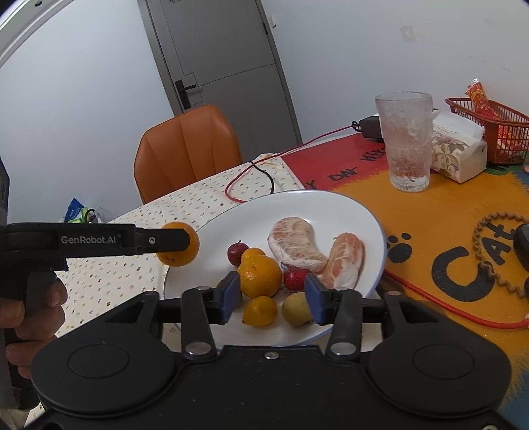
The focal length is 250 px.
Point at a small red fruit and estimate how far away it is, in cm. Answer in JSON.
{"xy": [235, 250], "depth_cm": 25.7}
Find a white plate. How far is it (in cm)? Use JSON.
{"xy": [333, 214], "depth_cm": 25.9}
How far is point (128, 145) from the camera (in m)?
1.661
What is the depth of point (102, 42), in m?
1.192
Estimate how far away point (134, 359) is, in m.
0.046
